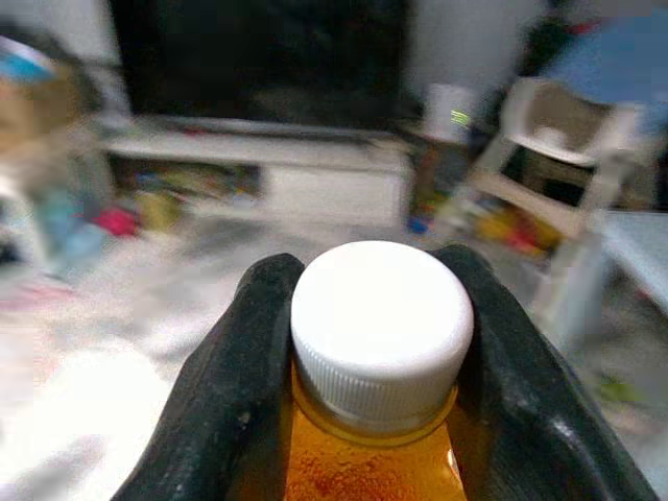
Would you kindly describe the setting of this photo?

It looks like a cluttered living room in a home, with a pale floor.

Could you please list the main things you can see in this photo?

Capped bottle, black gripper fingers, TV, low white cabinet, high chair

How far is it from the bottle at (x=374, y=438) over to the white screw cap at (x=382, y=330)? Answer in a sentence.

Measured point to point, the bottle at (x=374, y=438) and the white screw cap at (x=382, y=330) are 2.0 cm apart.

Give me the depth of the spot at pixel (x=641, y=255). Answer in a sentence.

The distance between the camera and the spot at pixel (x=641, y=255) comes out to 82.4 cm.

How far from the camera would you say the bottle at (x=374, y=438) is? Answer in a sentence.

From the lens, the bottle at (x=374, y=438) is about 6.8 cm away.

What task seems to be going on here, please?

The gripper seems to be holding a bottle, perhaps to pick it up or move it.

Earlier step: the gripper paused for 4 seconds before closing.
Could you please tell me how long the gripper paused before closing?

4 seconds

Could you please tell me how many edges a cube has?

A cube has twelve edges.

